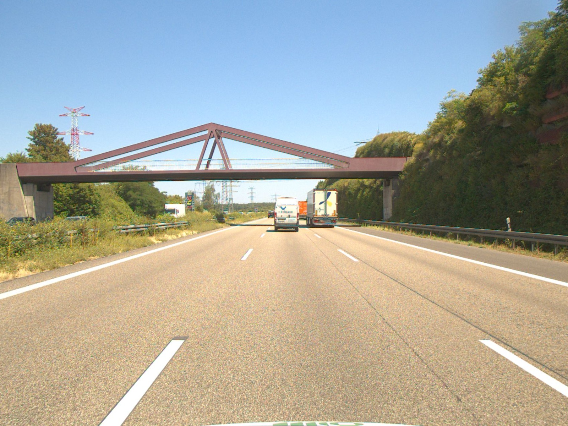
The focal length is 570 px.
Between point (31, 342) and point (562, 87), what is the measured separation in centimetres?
2887

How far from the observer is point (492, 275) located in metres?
14.4

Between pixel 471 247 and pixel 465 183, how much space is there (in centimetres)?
1563

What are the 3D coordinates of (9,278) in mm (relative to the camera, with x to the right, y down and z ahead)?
(-6306, 1430, 13197)

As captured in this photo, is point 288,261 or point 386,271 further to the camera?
point 288,261

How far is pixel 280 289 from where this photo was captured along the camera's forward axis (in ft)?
37.9

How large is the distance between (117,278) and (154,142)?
55.4 metres

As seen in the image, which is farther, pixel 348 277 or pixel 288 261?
pixel 288 261

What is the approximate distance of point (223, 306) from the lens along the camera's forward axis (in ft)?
31.2

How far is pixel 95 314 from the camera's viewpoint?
8647 millimetres

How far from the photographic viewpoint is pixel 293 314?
28.5 ft

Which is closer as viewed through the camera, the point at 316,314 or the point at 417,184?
the point at 316,314

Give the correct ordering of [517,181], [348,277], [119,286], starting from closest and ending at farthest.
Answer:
1. [119,286]
2. [348,277]
3. [517,181]

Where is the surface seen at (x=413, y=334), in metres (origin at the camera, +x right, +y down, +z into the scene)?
(1.65, 1.48, 7.33)

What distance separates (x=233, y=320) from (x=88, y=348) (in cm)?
224

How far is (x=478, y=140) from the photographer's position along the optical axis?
3948 centimetres

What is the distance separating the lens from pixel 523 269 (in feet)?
51.6

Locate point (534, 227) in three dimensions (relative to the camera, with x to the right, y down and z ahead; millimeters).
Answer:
(11730, 630, 26724)

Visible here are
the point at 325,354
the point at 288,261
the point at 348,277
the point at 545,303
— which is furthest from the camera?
the point at 288,261

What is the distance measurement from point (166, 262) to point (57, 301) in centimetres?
765

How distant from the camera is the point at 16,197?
6671 cm

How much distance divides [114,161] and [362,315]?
227 feet

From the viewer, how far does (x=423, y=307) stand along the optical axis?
9417 millimetres
